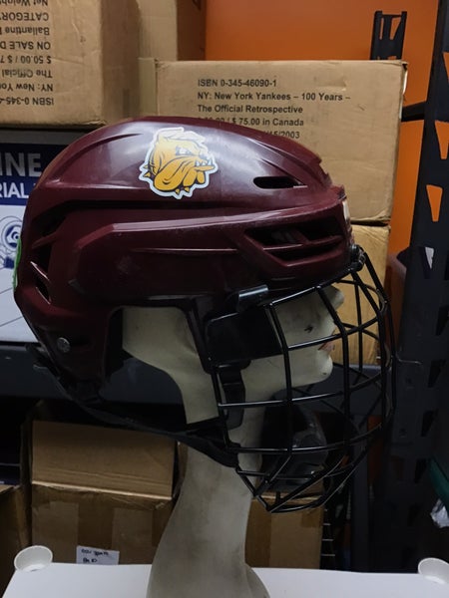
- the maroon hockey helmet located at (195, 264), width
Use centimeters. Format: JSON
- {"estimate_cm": 24.8}
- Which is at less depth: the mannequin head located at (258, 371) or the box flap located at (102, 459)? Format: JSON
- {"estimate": "mannequin head"}
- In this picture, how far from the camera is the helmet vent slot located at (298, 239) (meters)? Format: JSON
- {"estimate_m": 0.647}
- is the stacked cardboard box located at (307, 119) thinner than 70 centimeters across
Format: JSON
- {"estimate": true}
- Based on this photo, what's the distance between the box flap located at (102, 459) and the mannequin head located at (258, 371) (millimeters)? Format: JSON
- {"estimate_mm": 447}
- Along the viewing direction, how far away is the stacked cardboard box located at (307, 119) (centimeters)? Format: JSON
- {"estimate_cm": 94.0}
